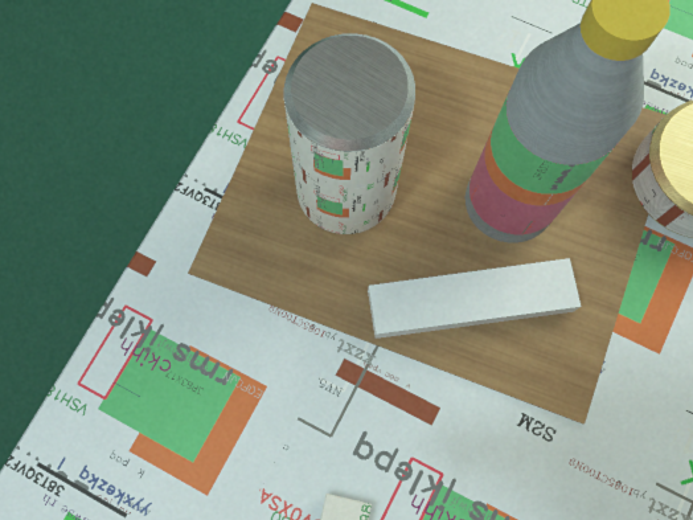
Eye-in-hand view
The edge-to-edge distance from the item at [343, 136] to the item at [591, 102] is 5 centimetres.
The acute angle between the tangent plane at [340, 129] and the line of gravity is 90 degrees.
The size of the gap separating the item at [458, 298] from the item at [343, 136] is 4 centimetres.
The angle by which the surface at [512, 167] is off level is 90 degrees.
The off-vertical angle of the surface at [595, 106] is 25 degrees.
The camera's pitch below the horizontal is 71 degrees.
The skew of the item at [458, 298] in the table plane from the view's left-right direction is 8 degrees.
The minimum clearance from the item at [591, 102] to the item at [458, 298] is 2 centimetres.
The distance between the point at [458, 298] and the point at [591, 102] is 15 centimetres.
